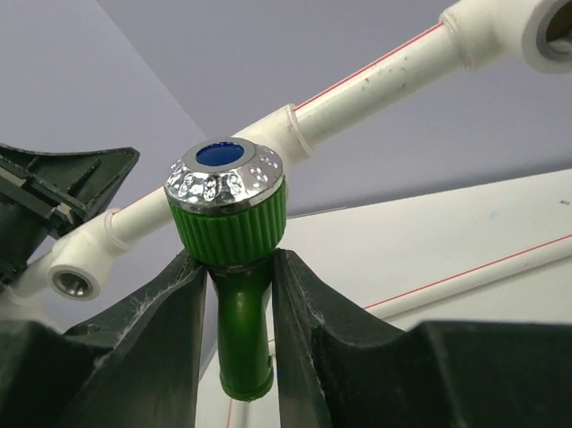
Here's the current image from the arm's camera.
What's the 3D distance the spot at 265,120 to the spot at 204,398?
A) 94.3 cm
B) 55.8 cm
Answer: B) 55.8 cm
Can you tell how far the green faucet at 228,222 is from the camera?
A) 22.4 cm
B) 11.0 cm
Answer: B) 11.0 cm
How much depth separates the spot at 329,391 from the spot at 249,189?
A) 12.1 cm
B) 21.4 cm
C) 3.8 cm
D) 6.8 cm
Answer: C) 3.8 cm
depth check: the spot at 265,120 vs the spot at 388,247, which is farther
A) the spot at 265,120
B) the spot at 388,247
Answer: B) the spot at 388,247
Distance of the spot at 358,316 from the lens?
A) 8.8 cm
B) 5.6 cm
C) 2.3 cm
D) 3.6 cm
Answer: A) 8.8 cm
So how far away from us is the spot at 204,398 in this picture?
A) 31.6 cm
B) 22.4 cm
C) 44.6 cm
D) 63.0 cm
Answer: D) 63.0 cm
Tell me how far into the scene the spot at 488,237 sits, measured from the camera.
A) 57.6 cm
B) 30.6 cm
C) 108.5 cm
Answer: A) 57.6 cm
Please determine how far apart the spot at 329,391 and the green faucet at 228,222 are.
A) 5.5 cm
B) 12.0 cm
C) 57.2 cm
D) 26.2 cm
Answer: A) 5.5 cm
